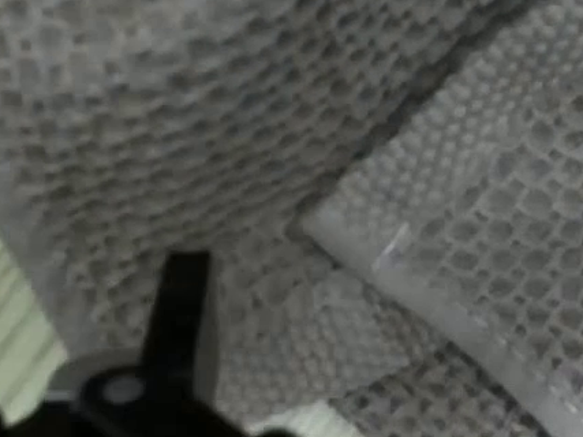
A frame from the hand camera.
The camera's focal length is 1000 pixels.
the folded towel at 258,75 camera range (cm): 15.4
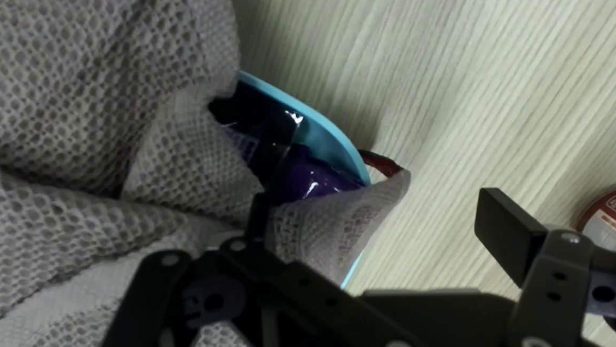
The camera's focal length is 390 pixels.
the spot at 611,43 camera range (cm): 18.7
